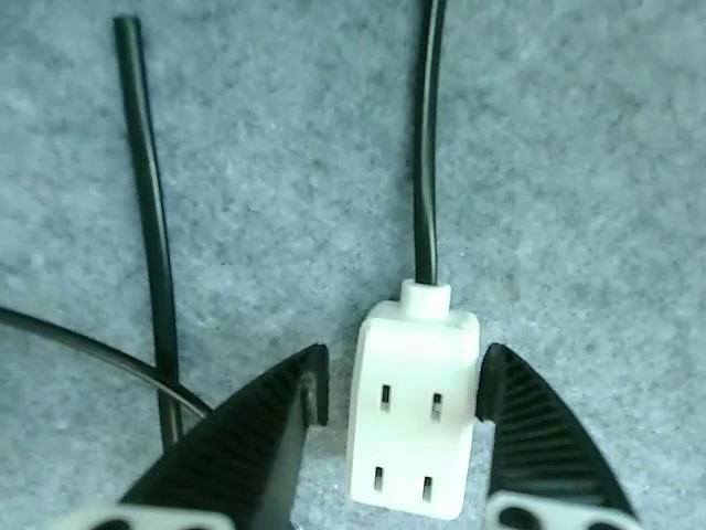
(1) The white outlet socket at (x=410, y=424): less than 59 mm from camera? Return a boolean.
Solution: false
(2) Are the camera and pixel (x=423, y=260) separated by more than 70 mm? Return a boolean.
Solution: true
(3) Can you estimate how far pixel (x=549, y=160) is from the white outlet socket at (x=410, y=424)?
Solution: 72 mm
